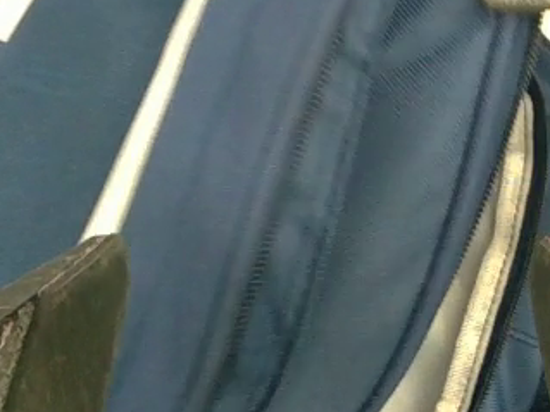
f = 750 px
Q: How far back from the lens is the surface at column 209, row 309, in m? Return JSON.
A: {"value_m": 0.182}
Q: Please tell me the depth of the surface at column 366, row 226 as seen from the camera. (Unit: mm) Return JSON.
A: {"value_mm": 190}
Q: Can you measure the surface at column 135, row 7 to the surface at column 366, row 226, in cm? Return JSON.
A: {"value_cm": 13.1}
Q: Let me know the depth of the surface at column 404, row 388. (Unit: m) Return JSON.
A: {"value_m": 0.242}
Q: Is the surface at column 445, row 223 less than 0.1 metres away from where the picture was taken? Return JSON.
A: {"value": false}
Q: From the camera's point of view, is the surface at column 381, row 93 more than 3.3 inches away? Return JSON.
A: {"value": true}
